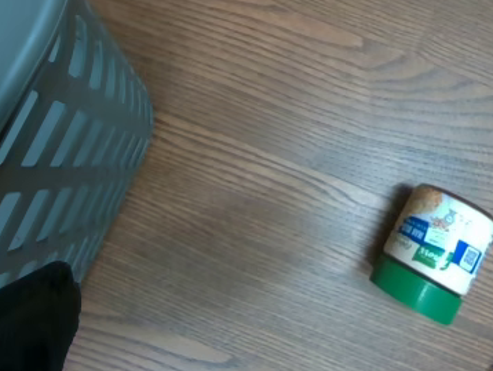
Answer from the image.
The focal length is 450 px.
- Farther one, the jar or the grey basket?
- the jar
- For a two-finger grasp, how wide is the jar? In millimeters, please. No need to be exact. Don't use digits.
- sixty-two millimetres
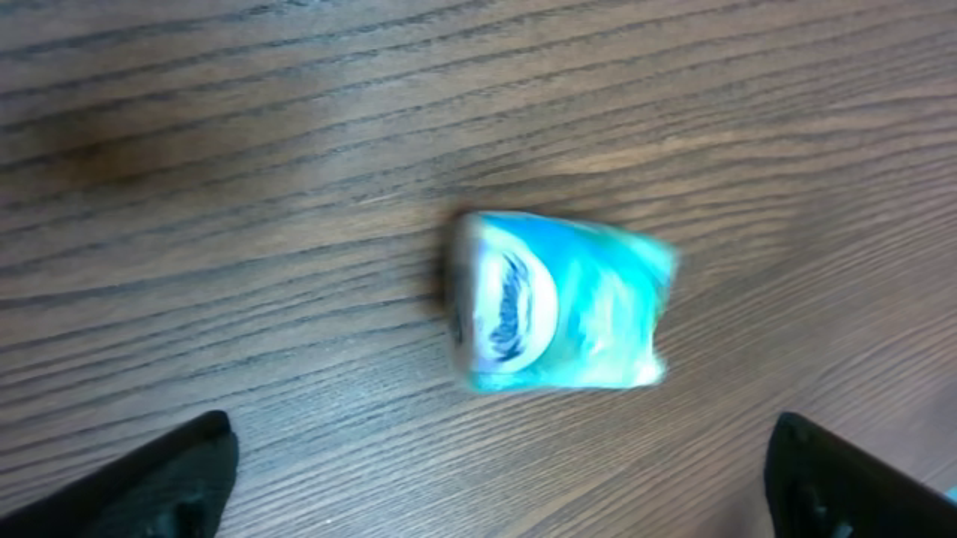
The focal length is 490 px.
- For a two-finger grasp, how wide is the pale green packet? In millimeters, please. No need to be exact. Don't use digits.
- seventy-eight millimetres
